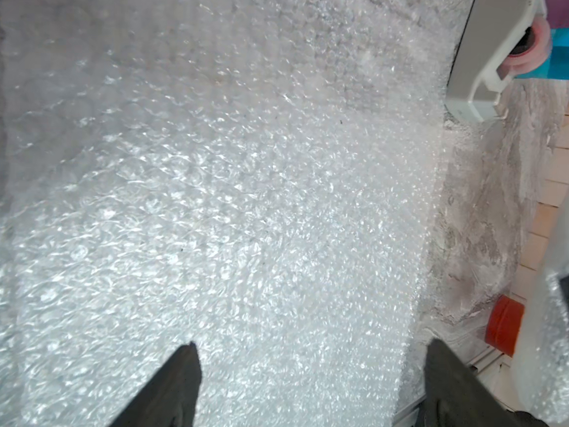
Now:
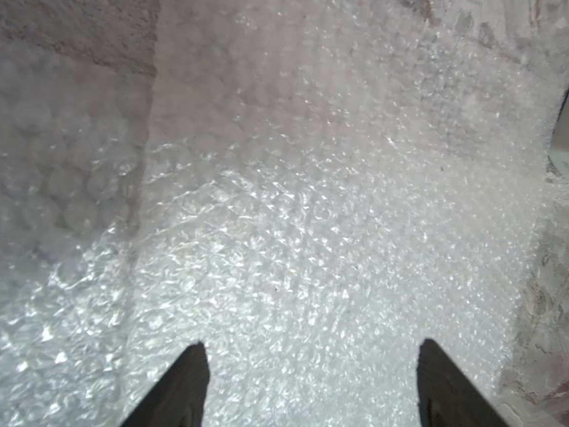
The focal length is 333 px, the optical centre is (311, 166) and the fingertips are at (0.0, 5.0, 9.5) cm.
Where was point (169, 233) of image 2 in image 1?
[49, 204]
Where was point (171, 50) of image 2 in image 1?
[21, 10]
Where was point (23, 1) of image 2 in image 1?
out of view
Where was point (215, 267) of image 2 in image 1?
[110, 234]
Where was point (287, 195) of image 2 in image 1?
[180, 156]
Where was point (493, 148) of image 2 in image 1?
[390, 101]
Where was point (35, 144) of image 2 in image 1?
out of view
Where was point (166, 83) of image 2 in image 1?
[20, 47]
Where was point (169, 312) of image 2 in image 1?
[64, 284]
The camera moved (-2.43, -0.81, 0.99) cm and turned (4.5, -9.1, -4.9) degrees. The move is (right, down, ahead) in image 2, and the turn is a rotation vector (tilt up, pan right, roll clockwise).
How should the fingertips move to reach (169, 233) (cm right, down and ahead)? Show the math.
Same point in image 1: (49, 204)
Lens distortion: small
Without the rotation = (49, 204) rotated by (-4.5, 9.1, 4.9) degrees = (121, 207)
Disparity in x = 121 - 169 = -48 px
Pixels from centre = 121 - 311 = -190 px
Depth = (focal length · move right - pixels from centre · move ahead) / disparity = (333 · (-2.43) - (-190) · 0.99) / (-48) = (-809.19 - (-188.1)) / (-48) = -621.09 / (-48) = 12.9 cm
Right of the camera ≈ -5.5 cm
Down from the camera ≈ 2.4 cm
From the fingertips = (right, down, depth) - fingertips = (-5.5, 2.4, 12.9) - (0.0, 5.0, 9.5) = (-5.5, -2.6, 3.4) cm
Between the fingers? no
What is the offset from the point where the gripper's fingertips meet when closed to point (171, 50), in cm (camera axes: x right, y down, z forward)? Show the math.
Same point in image 1: (21, 10)
Lens distortion: small
Without the rotation = (21, 10) rotated by (-4.5, 9.1, 4.9) degrees = (121, 37)
Disparity in x = 121 - 171 = -50 px
Pixels from centre = 121 - 311 = -190 px
Depth = (focal length · move right - pixels from centre · move ahead) / disparity = (333 · (-2.43) - (-190) · 0.99) / (-50) = (-809.19 - (-188.1)) / (-50) = -621.09 / (-50) = 12.4 cm
Right of the camera ≈ -5.2 cm
Down from the camera ≈ -4.1 cm
From the fingertips = (right, down, depth) - fingertips = (-5.2, -4.1, 12.4) - (0.0, 5.0, 9.5) = (-5.2, -9.1, 2.9) cm
Between the fingers? no
